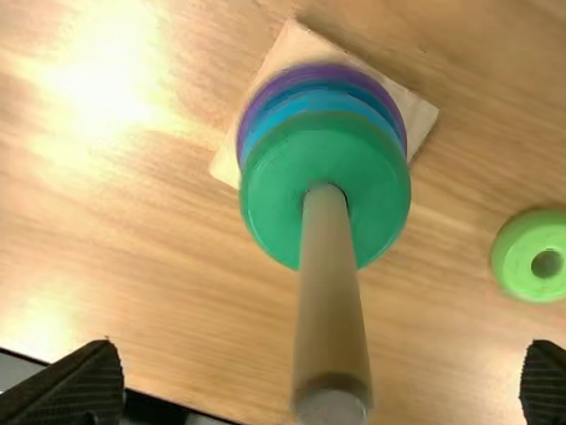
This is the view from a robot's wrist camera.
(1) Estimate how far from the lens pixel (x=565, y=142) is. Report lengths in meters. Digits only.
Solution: 0.24
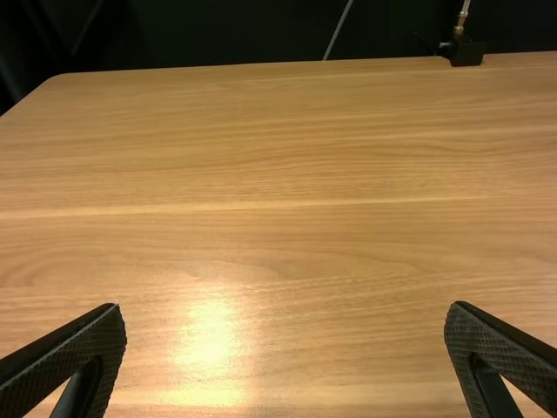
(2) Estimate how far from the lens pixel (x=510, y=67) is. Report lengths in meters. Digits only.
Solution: 0.51
